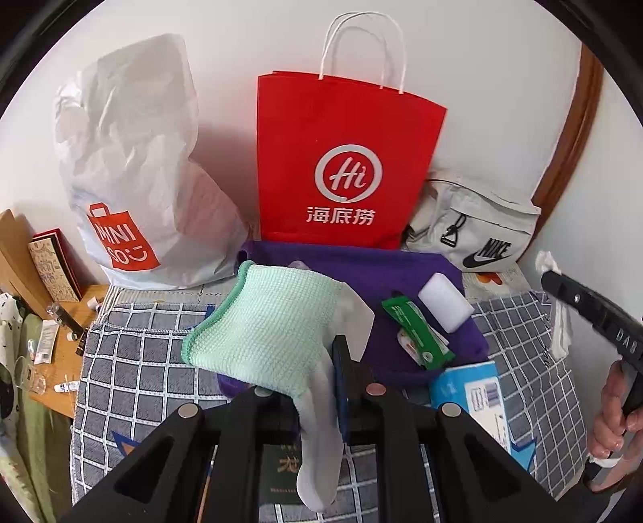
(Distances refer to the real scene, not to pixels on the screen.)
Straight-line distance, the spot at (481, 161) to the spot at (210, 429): 59 centimetres.
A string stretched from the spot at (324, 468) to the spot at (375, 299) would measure 29 centimetres.
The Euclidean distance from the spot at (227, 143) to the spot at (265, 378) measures 37 centimetres.
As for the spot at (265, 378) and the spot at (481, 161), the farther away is the spot at (481, 161).
